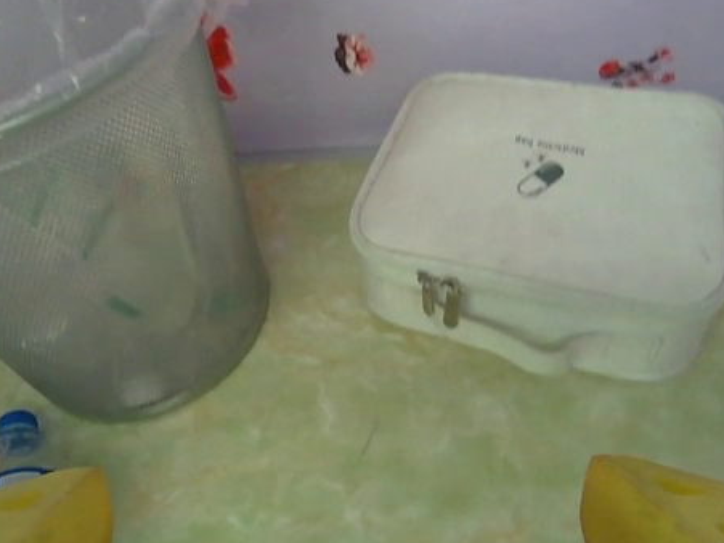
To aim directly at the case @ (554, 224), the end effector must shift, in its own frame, down.
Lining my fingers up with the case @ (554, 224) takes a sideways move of 0.150 m to the right.
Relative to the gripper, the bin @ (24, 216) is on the left.
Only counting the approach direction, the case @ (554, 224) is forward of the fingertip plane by 0.327 m.
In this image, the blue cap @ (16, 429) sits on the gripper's left.
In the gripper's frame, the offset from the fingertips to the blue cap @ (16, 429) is 0.237 m to the left, 0.242 m down and 0.292 m forward.
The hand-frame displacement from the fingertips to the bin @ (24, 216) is 0.151 m to the left, 0.040 m down and 0.211 m forward.
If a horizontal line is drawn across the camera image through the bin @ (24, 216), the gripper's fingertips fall below it.
